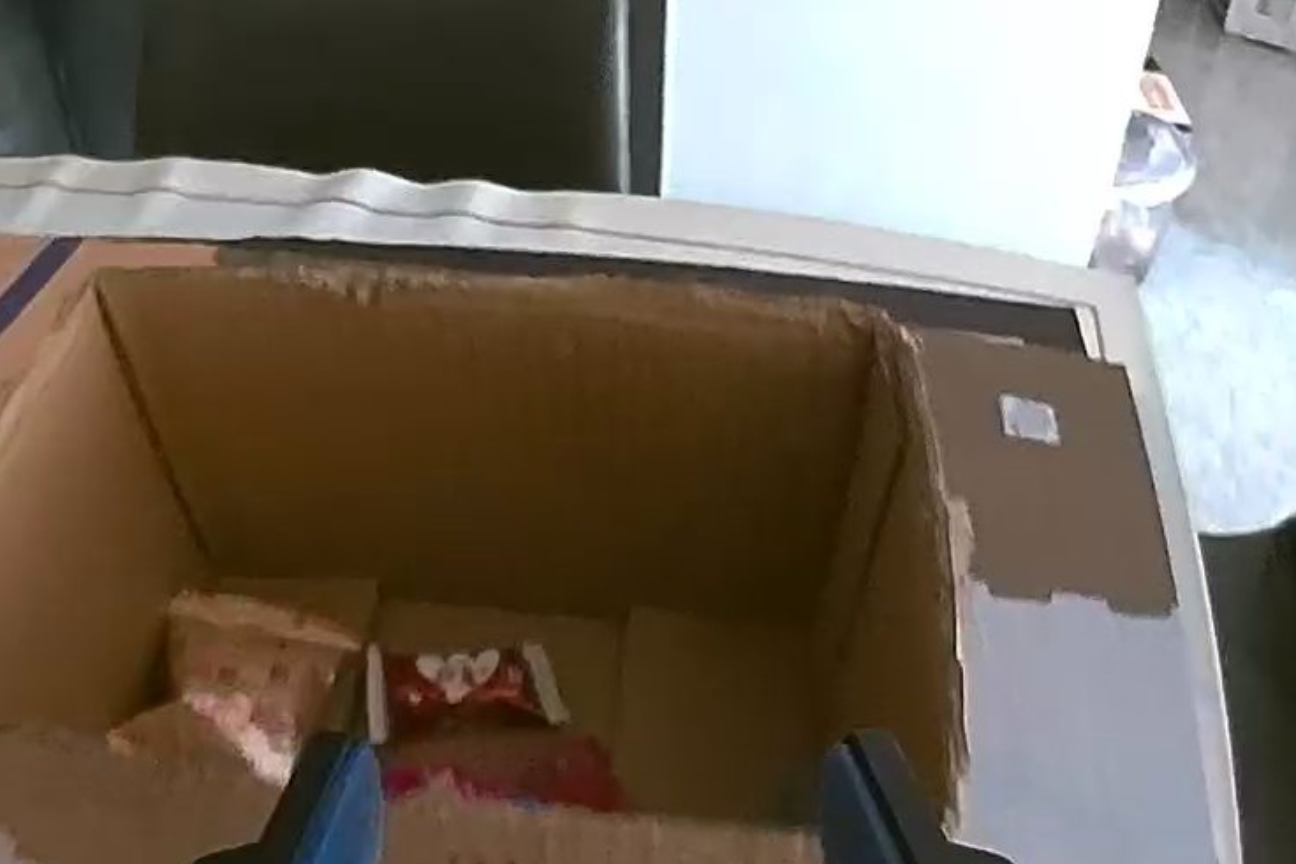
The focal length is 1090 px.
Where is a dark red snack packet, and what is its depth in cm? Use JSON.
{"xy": [423, 694], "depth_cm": 34.6}
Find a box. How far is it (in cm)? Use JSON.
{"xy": [696, 486], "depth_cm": 32.7}
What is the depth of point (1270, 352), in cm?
170.4
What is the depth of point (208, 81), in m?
0.722
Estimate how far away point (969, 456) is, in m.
0.459
